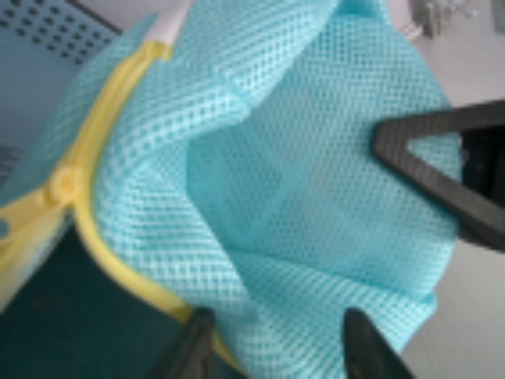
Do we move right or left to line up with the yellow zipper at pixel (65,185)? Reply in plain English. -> For the yellow zipper at pixel (65,185), it's left.
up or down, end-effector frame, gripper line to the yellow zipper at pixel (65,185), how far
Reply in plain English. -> Should be 52mm up.
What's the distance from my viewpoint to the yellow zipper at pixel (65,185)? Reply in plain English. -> Depth: 74mm.
